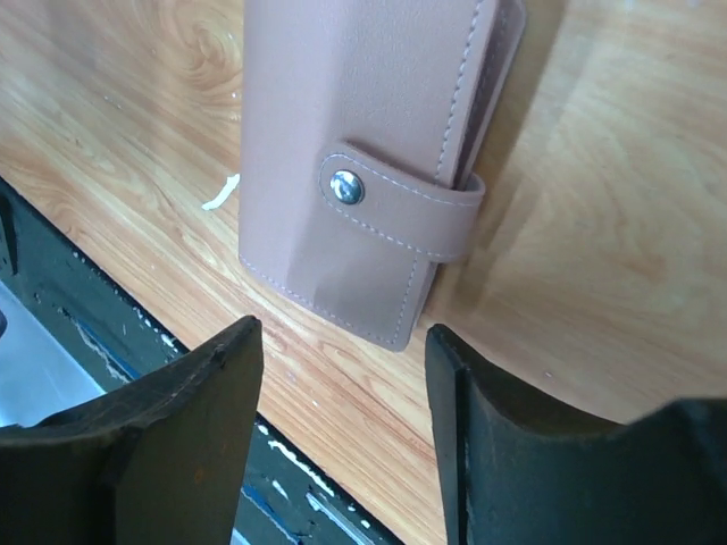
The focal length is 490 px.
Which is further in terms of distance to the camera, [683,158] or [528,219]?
[528,219]

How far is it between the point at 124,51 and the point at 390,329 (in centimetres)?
16.5

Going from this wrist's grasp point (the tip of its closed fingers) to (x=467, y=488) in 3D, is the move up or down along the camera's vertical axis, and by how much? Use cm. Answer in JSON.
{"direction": "down", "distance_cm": 2.3}

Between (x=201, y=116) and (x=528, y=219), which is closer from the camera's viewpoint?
(x=528, y=219)

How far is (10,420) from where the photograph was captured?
673mm

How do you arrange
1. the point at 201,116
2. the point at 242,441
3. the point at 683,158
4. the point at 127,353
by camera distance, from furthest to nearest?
the point at 127,353 > the point at 201,116 > the point at 242,441 > the point at 683,158

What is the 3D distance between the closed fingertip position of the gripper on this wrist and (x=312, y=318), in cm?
5.0

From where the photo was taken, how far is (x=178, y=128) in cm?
20.2

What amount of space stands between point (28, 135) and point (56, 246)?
0.077 m

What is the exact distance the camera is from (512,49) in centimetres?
11.0

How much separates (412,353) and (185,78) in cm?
13.6

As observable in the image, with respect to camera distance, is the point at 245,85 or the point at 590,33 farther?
the point at 245,85

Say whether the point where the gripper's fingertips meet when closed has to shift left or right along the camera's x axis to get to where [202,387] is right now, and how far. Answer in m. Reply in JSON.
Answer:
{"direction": "left", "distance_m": 0.026}

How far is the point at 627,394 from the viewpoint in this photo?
131mm

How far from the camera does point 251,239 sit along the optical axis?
169 mm

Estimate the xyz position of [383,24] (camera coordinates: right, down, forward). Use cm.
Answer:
(0.5, -5.7, 11.0)

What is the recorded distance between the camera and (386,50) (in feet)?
0.369

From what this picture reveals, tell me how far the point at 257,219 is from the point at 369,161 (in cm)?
5.8

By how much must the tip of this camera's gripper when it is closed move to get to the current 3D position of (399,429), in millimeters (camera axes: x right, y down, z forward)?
(20, 45, 43)

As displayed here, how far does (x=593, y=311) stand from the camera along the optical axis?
0.418 ft

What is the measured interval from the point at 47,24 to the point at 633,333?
282 millimetres

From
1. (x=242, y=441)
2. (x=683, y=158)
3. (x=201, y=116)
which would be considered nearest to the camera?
(x=683, y=158)

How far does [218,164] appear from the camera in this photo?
19.5 centimetres

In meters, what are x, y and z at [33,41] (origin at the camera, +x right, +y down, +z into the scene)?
(-0.170, -0.119, 0.247)

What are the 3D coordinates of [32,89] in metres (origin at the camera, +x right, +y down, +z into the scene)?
(-0.185, -0.102, 0.268)

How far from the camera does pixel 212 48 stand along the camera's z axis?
0.567ft

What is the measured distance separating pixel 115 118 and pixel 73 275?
0.157 m
